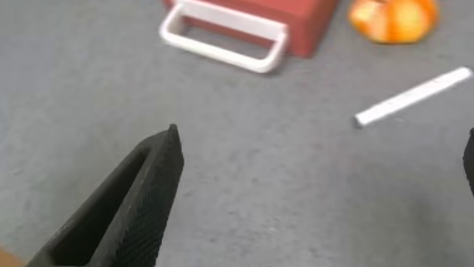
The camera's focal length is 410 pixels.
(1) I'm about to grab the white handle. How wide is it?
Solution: approximately 6.2 centimeters
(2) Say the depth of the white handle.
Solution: approximately 49.1 centimeters
